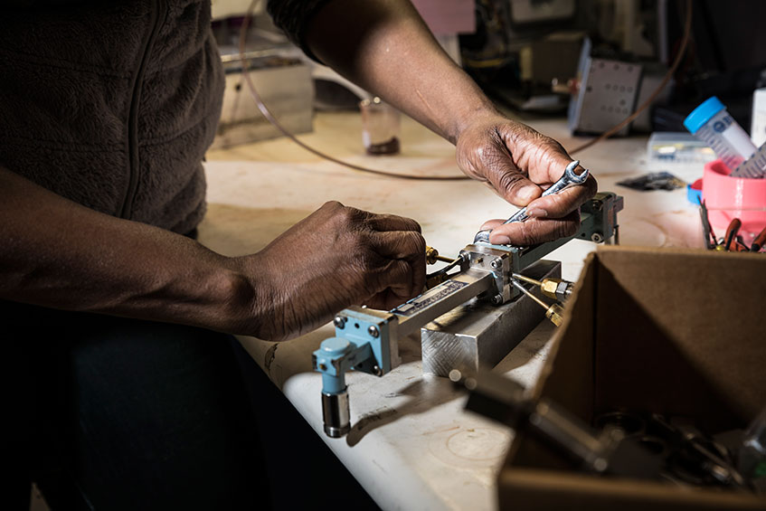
Operator: What is the Euclidean distance between the aluminum block seen at (482, 329) and the plastic vial seen at (720, 132), in millimeters? A rough figure will do.
Robot: 387 mm
Operator: For this image, is the camera closer to the surface at (465, 340) or not, when compared with the plastic vial seen at (720, 132)? Yes or no?
Robot: yes
Operator: Give me the range from the camera to the surface at (7, 243). [millimeters] A rough figure will do.
Robot: 794 mm
Operator: What distance separates the metal cylinder seen at (335, 413) from the camera, in millimeters? A rough figure will do.
Robot: 781 mm
Operator: Work out how far the aluminum block seen at (482, 329) is from the camera's viewpoint. [millimeters] A rough figure will do.
Robot: 839 mm
Operator: What's the 3D distance the surface at (465, 340) to the metal cylinder seen at (335, 413), in millimeters? A rough figure will do.
Robot: 117 mm
